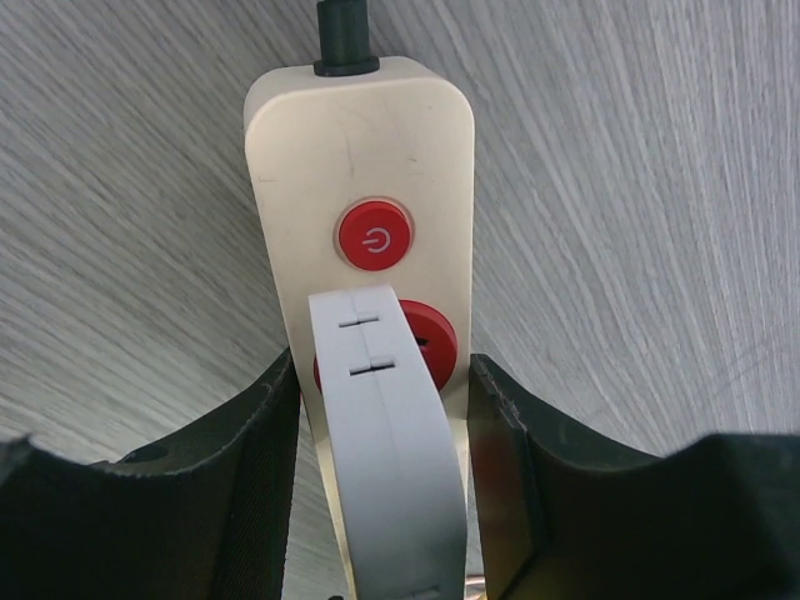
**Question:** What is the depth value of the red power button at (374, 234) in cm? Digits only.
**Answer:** 10.4

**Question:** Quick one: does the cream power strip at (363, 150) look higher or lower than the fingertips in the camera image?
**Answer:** Higher.

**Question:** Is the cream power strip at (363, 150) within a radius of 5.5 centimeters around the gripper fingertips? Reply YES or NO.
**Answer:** NO.

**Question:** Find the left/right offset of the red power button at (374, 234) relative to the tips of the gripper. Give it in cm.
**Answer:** left 0.2

